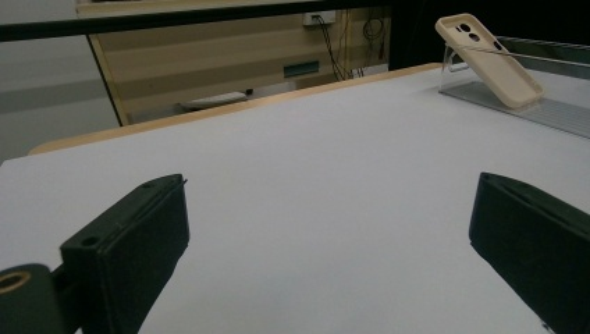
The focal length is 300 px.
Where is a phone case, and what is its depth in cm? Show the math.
Location: (461, 31)
Opposite edges: (448, 16), (529, 102)
Size in the image = sqrt((529 - 448)^2 + (102 - 16)^2) = 118 px
Actual size: about 17.0 cm
Depth = focal length * actual size / size in the image = 300 * 17.0 / 118 = 43.2 cm
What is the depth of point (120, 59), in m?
1.221
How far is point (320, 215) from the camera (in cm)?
23.6
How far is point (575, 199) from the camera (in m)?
0.237
